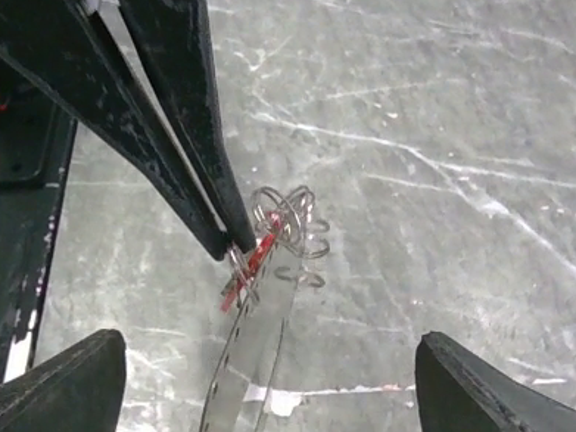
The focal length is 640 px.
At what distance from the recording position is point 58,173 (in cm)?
40.5

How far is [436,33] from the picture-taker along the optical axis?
0.49 metres

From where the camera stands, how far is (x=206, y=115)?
5.64 inches

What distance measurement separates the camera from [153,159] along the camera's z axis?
0.477ft

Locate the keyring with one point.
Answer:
(249, 388)

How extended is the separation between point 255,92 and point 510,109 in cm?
17.4

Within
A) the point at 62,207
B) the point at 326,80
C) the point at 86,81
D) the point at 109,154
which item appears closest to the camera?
the point at 86,81

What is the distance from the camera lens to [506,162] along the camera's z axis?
1.341ft

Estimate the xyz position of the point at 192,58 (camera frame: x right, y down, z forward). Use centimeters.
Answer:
(-1.9, -3.2, 13.3)

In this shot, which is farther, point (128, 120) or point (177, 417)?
point (177, 417)

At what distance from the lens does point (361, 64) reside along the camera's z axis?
46.6 cm

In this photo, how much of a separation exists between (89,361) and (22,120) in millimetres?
341

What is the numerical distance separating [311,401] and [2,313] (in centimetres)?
17.5

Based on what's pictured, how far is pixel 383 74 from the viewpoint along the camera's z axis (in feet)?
1.50

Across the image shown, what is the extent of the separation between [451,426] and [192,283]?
0.859ft

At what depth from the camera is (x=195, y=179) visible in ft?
0.52

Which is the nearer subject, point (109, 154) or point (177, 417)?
point (177, 417)

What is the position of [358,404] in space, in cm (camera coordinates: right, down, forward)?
(3.6, 9.5, 31.5)
